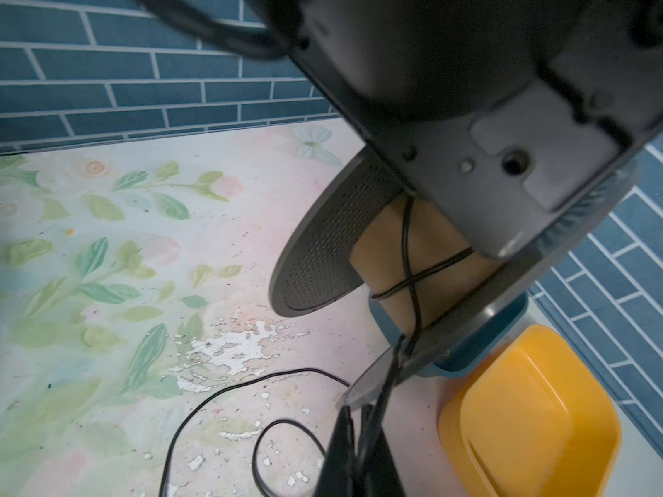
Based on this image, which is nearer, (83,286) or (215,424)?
(215,424)

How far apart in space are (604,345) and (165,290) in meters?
0.695

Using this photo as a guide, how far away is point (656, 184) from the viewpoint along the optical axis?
0.353 metres

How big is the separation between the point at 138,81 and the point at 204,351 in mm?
385

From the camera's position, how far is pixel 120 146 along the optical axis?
0.432 m

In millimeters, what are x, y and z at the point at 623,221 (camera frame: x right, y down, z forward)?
(444, -40, 391)

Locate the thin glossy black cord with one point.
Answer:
(407, 281)

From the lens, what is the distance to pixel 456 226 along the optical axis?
0.196 feet

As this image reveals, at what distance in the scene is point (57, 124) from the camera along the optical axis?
437 mm

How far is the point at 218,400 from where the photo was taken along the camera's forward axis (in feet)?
0.975

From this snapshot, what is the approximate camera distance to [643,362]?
411mm

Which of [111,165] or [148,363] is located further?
[111,165]

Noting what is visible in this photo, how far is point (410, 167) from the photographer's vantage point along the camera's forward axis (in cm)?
6.4

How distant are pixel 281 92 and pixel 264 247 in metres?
0.335

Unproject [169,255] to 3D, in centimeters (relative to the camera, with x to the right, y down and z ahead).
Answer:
(-19.9, 1.0, 36.6)

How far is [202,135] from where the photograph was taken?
0.486m

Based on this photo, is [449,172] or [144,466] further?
[144,466]

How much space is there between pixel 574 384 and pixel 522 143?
494 mm
